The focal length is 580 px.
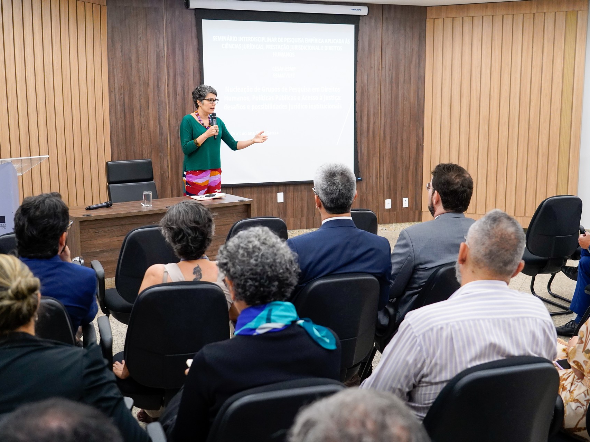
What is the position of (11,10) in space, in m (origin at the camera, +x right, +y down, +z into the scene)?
(-2.64, -1.96, 5.41)

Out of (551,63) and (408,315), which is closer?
(408,315)

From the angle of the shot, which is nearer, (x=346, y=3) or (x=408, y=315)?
(x=408, y=315)

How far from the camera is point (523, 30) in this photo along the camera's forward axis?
6843 mm

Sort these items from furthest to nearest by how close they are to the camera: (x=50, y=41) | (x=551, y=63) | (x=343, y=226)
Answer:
(x=551, y=63), (x=50, y=41), (x=343, y=226)

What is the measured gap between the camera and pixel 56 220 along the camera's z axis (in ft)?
7.20

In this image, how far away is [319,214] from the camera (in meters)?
7.36

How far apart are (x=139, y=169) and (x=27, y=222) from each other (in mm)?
3446

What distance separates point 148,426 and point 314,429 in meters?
0.89

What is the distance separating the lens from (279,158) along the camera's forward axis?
7092 mm

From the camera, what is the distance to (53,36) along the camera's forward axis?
5.72m

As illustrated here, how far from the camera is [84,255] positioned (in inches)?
179

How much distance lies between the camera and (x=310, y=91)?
7029 mm

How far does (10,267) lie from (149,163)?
4.40 meters

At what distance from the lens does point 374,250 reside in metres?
2.45

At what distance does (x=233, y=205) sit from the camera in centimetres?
509

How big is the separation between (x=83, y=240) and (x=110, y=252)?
0.84 ft

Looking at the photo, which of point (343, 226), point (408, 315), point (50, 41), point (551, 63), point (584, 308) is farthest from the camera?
point (551, 63)

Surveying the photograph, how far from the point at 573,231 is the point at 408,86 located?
388cm

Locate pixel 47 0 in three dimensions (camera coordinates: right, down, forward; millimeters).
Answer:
(-2401, -2136, 5625)

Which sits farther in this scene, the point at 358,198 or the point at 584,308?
the point at 358,198

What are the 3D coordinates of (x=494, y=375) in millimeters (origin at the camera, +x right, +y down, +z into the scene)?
(451, 350, 1293)

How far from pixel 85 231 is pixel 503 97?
518 centimetres
